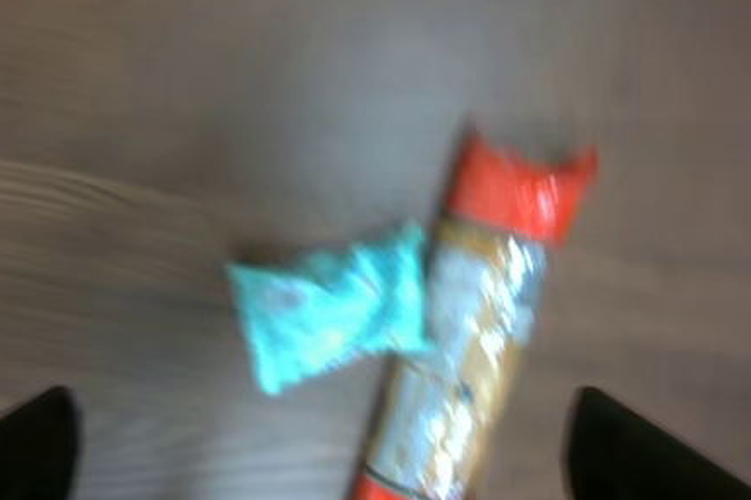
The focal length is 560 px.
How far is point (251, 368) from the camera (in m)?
0.383
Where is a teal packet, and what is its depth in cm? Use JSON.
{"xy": [329, 308], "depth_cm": 35.4}
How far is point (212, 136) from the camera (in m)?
0.361
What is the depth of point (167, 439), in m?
0.387
